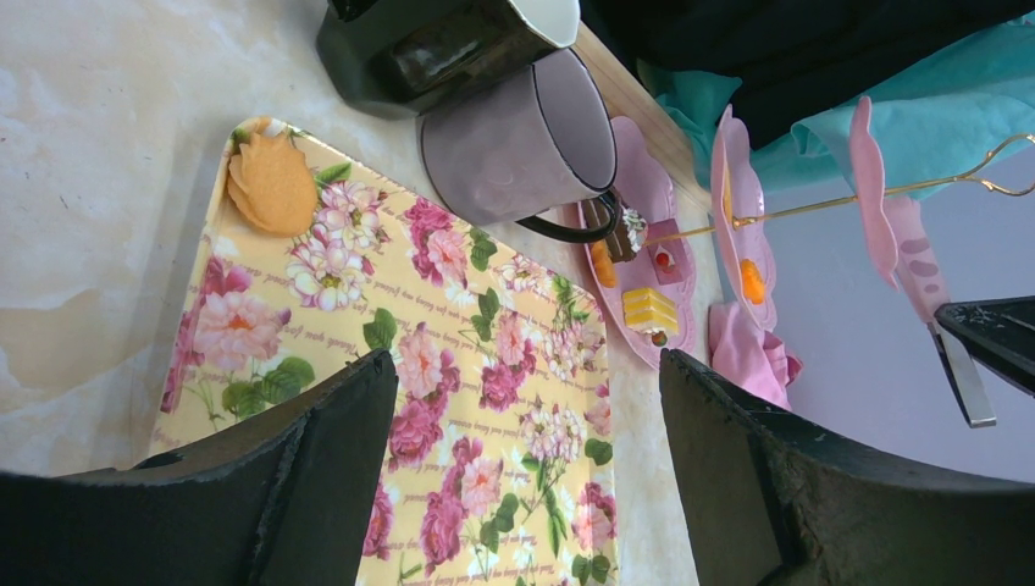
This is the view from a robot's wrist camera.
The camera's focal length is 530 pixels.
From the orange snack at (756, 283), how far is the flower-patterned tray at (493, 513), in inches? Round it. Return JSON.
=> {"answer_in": 12}
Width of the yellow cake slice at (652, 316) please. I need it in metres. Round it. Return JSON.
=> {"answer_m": 0.05}
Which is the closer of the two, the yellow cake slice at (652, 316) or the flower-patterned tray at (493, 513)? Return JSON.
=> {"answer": "flower-patterned tray"}
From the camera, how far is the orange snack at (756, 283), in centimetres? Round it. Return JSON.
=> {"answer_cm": 45}
